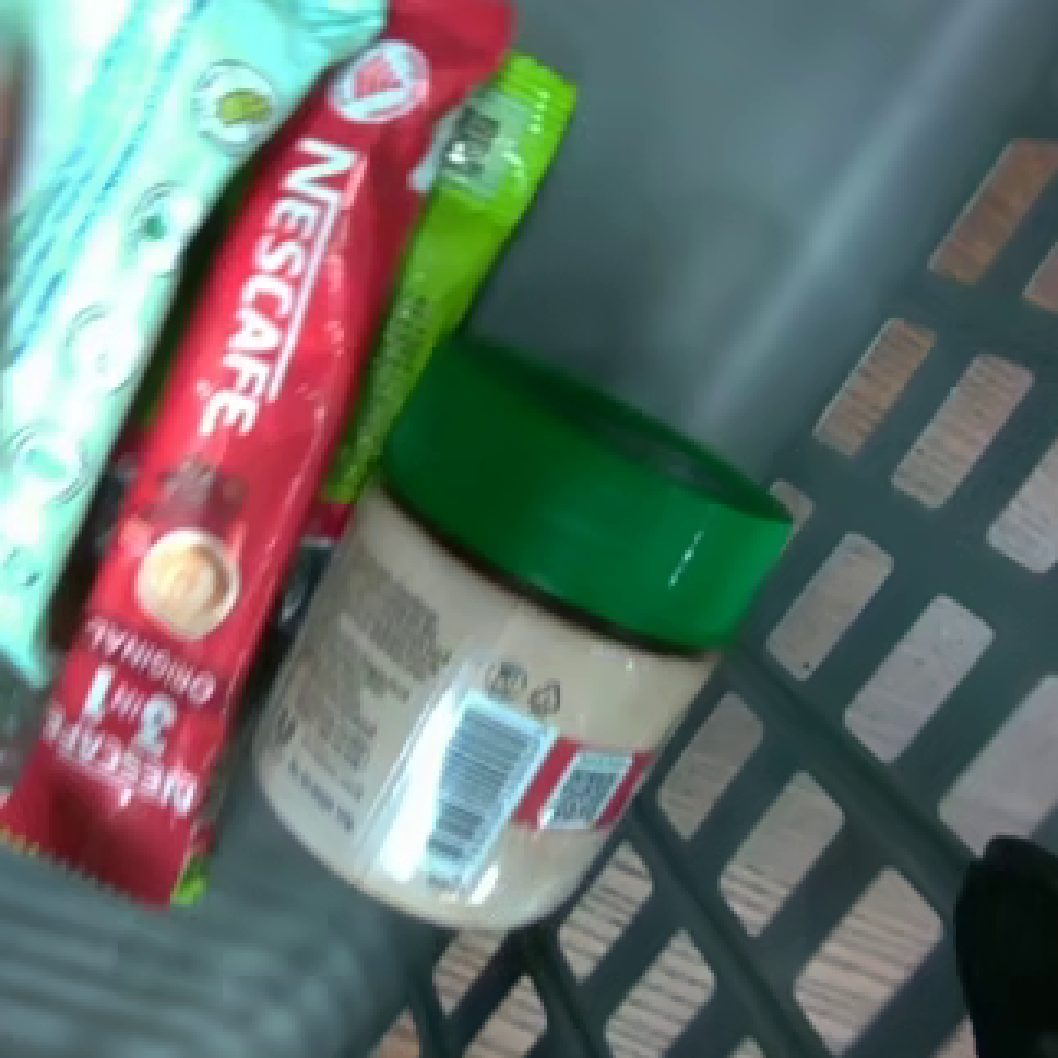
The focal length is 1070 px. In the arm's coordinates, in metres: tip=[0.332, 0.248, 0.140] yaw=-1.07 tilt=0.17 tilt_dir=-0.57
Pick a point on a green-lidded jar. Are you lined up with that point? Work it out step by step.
Green-lidded jar: pixel (558, 551)
Going straight down, the gripper lands at: (354, 537)
Offset right in the picture ≈ 0.028 m
Offset up in the picture ≈ 0.005 m
Picture right, in the arm's axes = (cos(yaw), sin(yaw)) = (cos(-1.07), sin(-1.07)) = (0.480, -0.877)
Picture up, in the arm's axes = (-sin(yaw), cos(yaw)) = (0.877, 0.480)
Move = offset right × picture right + offset up × picture up = 0.028 × (0.480, -0.877) + 0.005 × (0.877, 0.480) = (0.018, -0.022) m
Target = tip + move = (0.332, 0.248) + (0.018, -0.022) = (0.350, 0.226) m
Length of the move = √(0.018² + (-0.022)²) = 0.028 m
Lined up (within 0.02 m)? 0.028 ≥ 0.02, so no
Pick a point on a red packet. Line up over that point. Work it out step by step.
Red packet: pixel (109, 800)
Going straight down, the gripper lands at: (354, 537)
Offset right in the picture ≈ -0.043 m
Offset up in the picture ≈ -0.044 m
Picture right, in the arm's axes = (cos(yaw), sin(yaw)) = (cos(-1.07), sin(-1.07)) = (0.480, -0.877)
Picture up, in the arm's axes = (-sin(yaw), cos(yaw)) = (0.877, 0.480)
Move = offset right × picture right + offset up × picture up = -0.043 × (0.480, -0.877) + (-0.044) × (0.877, 0.480) = (-0.059, 0.017) m
Target = tip + move = (0.332, 0.248) + (-0.059, 0.017) = (0.273, 0.265) m
Length of the move = √((-0.059)² + 0.017²) = 0.061 m
Lined up to begin with (within 0.02 m)? 0.061 ≥ 0.02, so no
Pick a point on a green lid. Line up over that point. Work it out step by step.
Green lid: pixel (538, 470)
Going straight down, the gripper lands at: (354, 537)
Offset right in the picture ≈ 0.026 m
Offset up in the picture ≈ 0.016 m
Picture right, in the arm's axes = (cos(yaw), sin(yaw)) = (cos(-1.07), sin(-1.07)) = (0.480, -0.877)
Picture up, in the arm's axes = (-sin(yaw), cos(yaw)) = (0.877, 0.480)
Move = offset right × picture right + offset up × picture up = 0.026 × (0.480, -0.877) + 0.016 × (0.877, 0.480) = (0.027, -0.015) m
Target = tip + move = (0.332, 0.248) + (0.027, -0.015) = (0.359, 0.233) m
Length of the move = √(0.027² + (-0.015)²) = 0.031 m
Lined up to begin with (within 0.02 m)? 0.031 ≥ 0.02, so no
